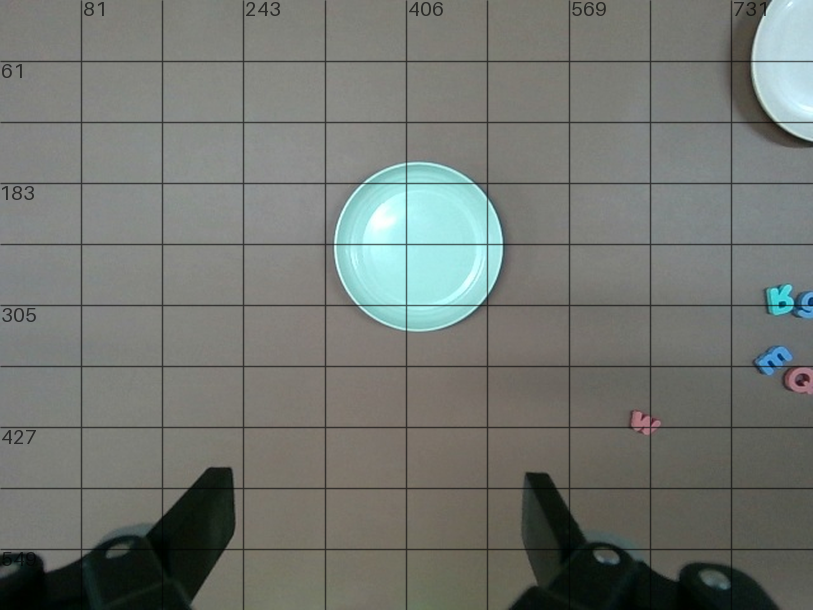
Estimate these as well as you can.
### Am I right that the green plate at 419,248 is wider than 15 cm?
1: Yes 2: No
1

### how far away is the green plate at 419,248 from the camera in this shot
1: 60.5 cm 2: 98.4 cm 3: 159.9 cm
1

